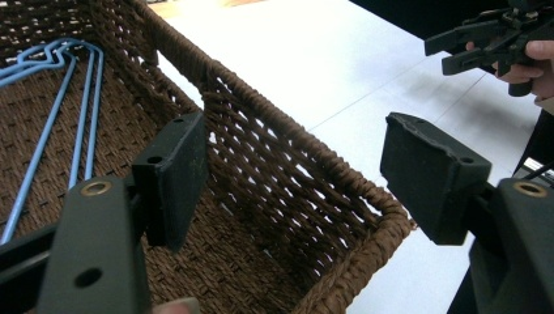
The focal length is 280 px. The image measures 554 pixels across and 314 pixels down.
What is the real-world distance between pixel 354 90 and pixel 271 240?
27.1 cm

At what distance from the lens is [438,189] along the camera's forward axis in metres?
0.082

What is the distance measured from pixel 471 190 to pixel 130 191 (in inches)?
3.70

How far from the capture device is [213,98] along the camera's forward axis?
195 millimetres

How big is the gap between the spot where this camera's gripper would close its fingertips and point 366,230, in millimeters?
64

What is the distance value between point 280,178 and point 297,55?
317 millimetres

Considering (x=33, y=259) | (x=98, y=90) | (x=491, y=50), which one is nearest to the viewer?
(x=33, y=259)

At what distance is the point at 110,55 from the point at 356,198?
1.073ft

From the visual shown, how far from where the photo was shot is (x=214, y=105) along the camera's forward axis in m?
0.197

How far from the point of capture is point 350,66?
0.448 m

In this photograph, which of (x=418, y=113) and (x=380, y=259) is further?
(x=418, y=113)

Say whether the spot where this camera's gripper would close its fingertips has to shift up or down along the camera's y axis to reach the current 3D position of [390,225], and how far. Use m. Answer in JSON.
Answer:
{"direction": "down", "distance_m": 0.033}

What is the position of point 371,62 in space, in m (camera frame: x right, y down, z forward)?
(0.157, -0.158, 0.469)

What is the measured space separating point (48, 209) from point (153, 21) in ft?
0.529

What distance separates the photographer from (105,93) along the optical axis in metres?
0.299

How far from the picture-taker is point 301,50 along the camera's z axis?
451 millimetres

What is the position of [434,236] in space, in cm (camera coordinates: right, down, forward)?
(4.7, 2.4, 8.5)

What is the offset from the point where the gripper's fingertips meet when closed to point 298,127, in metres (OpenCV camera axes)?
(0.007, -0.011, 0.043)

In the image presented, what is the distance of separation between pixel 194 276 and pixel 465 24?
0.461 m

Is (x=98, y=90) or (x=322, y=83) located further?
(x=322, y=83)

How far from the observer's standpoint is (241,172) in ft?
0.659

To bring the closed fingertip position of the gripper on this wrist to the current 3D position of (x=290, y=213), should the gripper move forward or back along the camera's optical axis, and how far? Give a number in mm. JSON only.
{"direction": "forward", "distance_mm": 70}

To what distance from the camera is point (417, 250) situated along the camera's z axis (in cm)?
25.1

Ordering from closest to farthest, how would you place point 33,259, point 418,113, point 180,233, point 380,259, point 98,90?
point 33,259 → point 180,233 → point 380,259 → point 98,90 → point 418,113

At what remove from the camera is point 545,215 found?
61mm

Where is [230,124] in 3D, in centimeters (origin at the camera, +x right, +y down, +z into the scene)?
(-3.1, -2.2, 19.3)

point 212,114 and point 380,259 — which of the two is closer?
point 380,259
